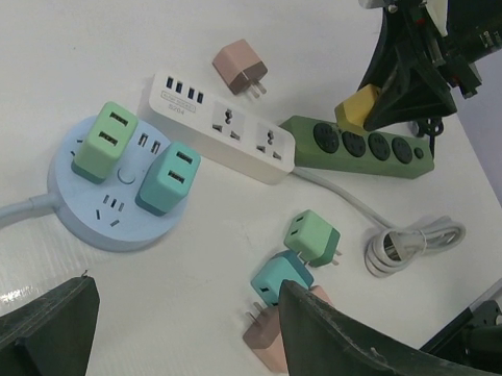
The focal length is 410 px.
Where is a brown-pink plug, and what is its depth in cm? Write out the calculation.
Location: (240, 65)
Endpoints: (226, 46), (259, 93)
Span in pixels = √((259 - 226)² + (93 - 46)²) = 57 px
Actual span ≈ 6.1 cm
Depth = focal length × actual span / span in pixels = 410 × 6.1 / 57 = 43.9 cm
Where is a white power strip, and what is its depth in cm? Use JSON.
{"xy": [222, 127], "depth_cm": 37.4}
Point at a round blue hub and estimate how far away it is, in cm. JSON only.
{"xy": [114, 209], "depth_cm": 30.3}
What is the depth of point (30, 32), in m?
0.340
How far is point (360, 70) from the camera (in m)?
0.567
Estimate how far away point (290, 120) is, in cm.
42.7
